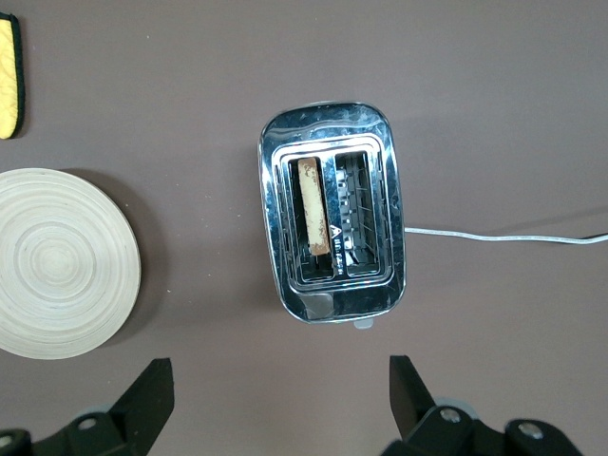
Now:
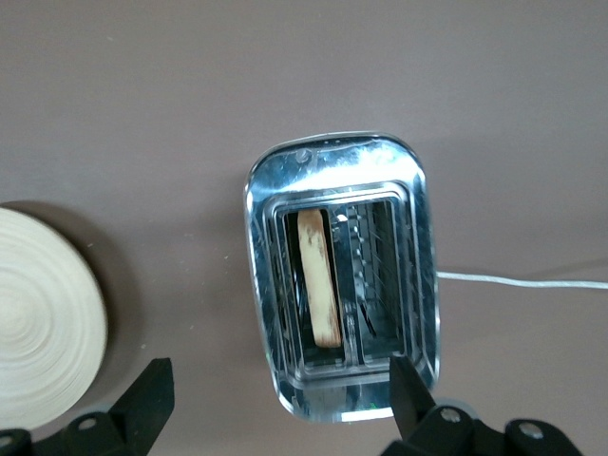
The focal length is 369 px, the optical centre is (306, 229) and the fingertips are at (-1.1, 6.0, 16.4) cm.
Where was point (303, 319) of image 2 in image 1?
[301, 243]
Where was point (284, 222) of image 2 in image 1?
[288, 169]
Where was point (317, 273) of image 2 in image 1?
[312, 194]
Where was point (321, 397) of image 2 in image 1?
[315, 302]
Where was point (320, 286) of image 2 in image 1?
[313, 205]
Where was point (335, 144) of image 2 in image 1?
[326, 109]
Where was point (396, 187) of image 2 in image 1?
[371, 141]
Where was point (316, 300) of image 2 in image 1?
[311, 215]
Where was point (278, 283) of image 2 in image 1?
[283, 214]
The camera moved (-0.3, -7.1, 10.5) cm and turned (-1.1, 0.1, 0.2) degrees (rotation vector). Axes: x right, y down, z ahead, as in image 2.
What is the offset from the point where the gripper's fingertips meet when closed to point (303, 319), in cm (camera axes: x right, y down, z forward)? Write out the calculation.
Match in image 1: (301, 243)
Lens distortion: small
Corrected for the turn = (301, 243) rotated by (1.1, -0.1, -0.2) degrees = (300, 236)
Shift in y = 236 - 319 = -83 px
Pixels from centre = 236 - 229 = 7 px
Depth = (focal length * move down - pixels from centre * move ahead) / shift = (369 * (-7.1) - 7 * 10.5) / (-83) = (-2619.9 - 73.5) / (-83) = -2693.4 / (-83) = 32.5 cm
Right of the camera = (x - centre x) * depth / focal length = (303 - 306) * 32.5 / 369 = -0.3 cm
Down from the camera = (y - centre y) * depth / focal length = (319 - 229) * 32.5 / 369 = 7.9 cm
From the fingertips = (right, down, depth) - fingertips = (-0.3, 7.9, 32.5) - (-1.1, 6.0, 16.4) = (0.8, 1.9, 16.1) cm
Between the fingers? no
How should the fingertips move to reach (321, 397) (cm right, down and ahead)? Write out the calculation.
Match in image 1: (315, 302)
Lens distortion: small
Corrected for the turn = (315, 302) rotated by (1.1, -0.1, -0.2) degrees = (315, 295)
Shift in y = 295 - 397 = -102 px
Pixels from centre = 295 - 229 = 66 px
Depth = (focal length * move down - pixels from centre * move ahead) / shift = (369 * (-7.1) - 66 * 10.5) / (-102) = (-2619.9 - 693) / (-102) = -3312.9 / (-102) = 32.5 cm
Right of the camera = (x - centre x) * depth / focal length = (321 - 306) * 32.5 / 369 = 1.3 cm
Down from the camera = (y - centre y) * depth / focal length = (397 - 229) * 32.5 / 369 = 14.8 cm
From the fingertips = (right, down, depth) - fingertips = (1.3, 14.8, 32.5) - (-1.1, 6.0, 16.4) = (2.4, 8.8, 16.1) cm
Between the fingers? no
